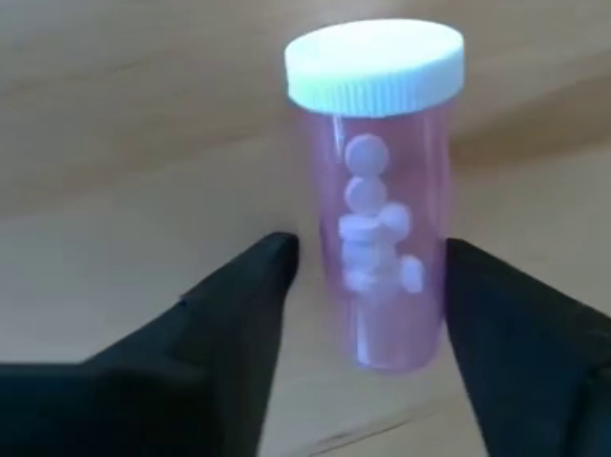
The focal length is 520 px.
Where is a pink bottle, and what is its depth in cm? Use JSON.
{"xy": [374, 69], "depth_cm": 7.8}
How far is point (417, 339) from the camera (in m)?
0.105
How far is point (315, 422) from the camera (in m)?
0.145
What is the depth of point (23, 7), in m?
0.086
